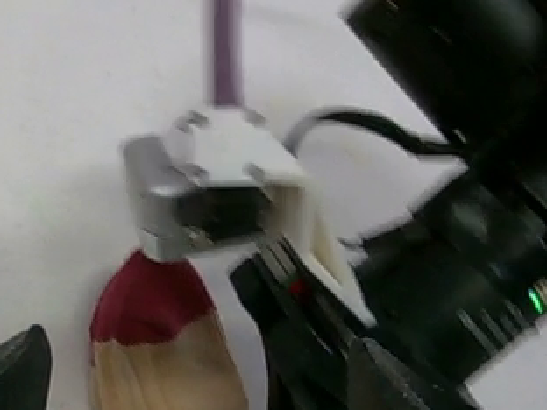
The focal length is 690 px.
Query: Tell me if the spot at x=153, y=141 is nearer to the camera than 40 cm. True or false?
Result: true
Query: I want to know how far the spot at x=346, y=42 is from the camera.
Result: about 50.0 cm
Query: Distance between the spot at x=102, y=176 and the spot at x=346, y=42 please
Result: about 24.5 cm
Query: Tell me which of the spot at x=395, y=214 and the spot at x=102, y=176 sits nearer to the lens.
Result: the spot at x=102, y=176
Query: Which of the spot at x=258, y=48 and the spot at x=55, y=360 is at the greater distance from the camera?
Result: the spot at x=258, y=48
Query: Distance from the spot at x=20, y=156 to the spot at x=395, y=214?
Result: about 24.6 cm
